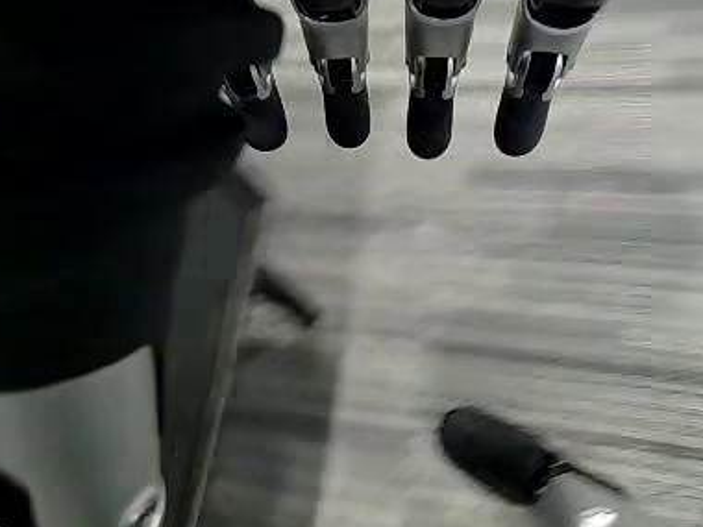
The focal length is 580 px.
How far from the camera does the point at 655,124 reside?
2.147 feet

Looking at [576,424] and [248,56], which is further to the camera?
[576,424]

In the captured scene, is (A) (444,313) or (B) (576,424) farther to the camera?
(A) (444,313)

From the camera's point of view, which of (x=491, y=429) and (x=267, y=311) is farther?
(x=267, y=311)

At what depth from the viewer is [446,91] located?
6.88 inches

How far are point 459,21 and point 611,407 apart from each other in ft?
1.733

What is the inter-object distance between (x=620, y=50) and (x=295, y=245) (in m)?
0.461

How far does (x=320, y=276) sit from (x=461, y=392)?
218mm

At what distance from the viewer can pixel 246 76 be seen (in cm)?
14.6

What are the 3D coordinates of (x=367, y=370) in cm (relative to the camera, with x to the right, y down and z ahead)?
(1.8, 12.0, 65.1)

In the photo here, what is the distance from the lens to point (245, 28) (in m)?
0.062

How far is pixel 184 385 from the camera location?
365 mm

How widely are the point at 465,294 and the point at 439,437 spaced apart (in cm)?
15.8

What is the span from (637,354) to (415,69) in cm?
51.5

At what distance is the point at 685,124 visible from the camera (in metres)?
0.645

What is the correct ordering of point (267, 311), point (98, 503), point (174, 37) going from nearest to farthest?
point (174, 37) < point (98, 503) < point (267, 311)

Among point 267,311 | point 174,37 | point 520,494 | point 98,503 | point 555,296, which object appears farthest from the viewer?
point 267,311

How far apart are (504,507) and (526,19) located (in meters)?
0.536

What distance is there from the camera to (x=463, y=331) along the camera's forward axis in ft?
2.088

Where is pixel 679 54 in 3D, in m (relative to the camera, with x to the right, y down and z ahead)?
(0.386, -0.246, 0.675)

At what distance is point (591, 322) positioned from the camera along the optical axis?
1.976ft

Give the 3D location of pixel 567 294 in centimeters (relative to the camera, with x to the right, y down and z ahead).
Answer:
(23.2, 3.4, 61.8)

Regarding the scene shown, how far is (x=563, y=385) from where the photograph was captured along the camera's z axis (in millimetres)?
588
